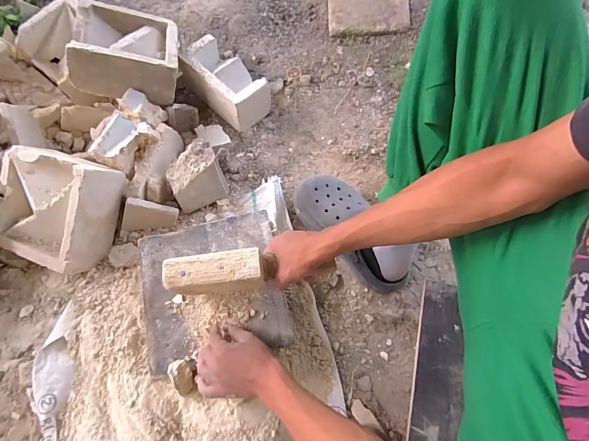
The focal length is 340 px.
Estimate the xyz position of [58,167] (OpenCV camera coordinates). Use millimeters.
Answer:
(-432, -98, 622)

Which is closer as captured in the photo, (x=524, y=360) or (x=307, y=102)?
(x=524, y=360)

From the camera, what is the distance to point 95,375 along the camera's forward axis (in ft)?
1.903

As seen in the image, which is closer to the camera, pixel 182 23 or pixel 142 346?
pixel 142 346

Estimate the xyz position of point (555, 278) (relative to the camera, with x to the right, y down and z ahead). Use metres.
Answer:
(0.249, 0.056, 0.332)

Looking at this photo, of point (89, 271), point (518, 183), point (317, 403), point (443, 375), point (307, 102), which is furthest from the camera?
point (307, 102)

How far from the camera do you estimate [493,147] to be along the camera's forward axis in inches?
13.85

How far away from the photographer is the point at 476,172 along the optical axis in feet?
1.141

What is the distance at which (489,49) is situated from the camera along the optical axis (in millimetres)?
354

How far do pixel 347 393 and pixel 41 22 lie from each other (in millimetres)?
1039

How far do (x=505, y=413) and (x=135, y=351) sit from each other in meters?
0.532

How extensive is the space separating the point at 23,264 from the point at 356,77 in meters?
0.833

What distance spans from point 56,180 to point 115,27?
0.370 metres

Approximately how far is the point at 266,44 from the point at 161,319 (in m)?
0.717

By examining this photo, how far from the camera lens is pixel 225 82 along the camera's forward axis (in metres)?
0.737

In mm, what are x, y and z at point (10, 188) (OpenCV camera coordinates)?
(-539, -60, 644)

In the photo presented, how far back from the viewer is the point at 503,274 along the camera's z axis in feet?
1.259

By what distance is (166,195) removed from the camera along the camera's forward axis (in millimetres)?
699

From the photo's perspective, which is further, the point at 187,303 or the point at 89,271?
the point at 89,271

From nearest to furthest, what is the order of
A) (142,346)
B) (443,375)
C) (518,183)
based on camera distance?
(518,183)
(443,375)
(142,346)

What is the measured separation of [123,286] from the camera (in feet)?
2.066

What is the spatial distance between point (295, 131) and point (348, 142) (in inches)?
5.00

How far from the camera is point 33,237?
64.8 cm
